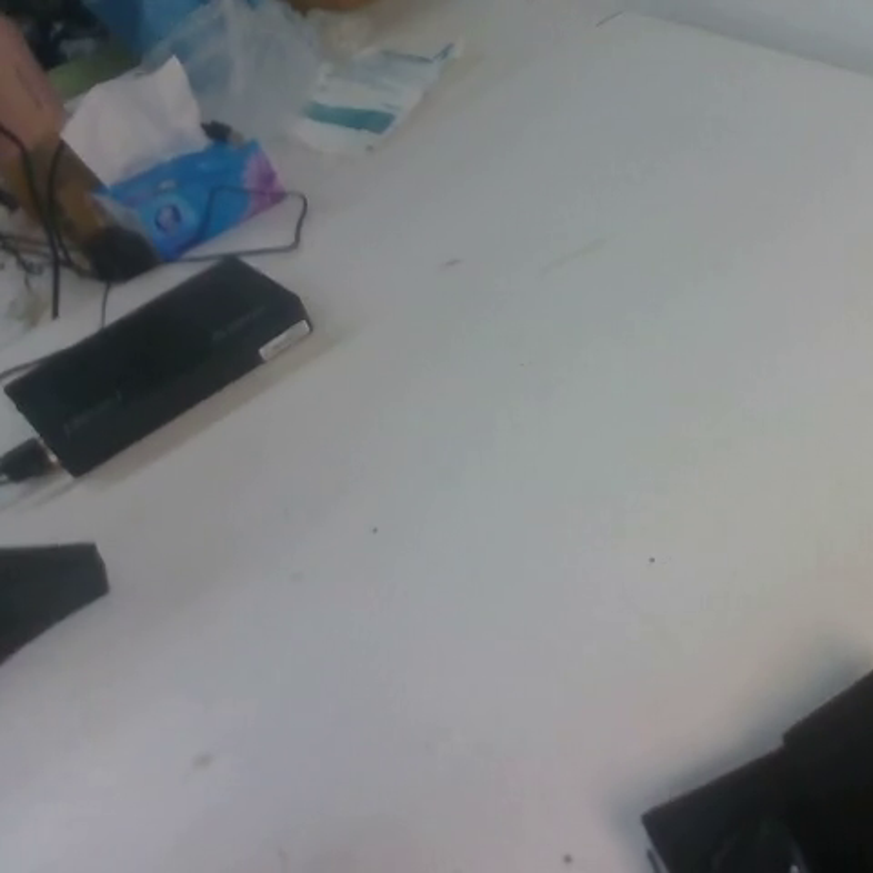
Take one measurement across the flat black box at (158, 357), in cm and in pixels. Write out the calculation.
Actual size ~ 18.7 cm
Edges: (37, 433), (278, 284)
Size in pixels = sqrt((278 - 37)**2 + (433 - 284)**2) = 283 px
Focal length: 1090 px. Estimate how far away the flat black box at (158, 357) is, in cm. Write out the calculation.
Distance = focal length * actual size / size in pixels = 1090 * 18.7 / 283 = 72.0 cm
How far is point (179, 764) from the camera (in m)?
0.534
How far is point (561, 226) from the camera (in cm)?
81.2
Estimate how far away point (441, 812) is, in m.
0.479
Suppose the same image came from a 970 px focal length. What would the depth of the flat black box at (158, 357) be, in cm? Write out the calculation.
Distance = focal length * actual size / size in pixels = 970 * 18.7 / 283 = 64.1 cm
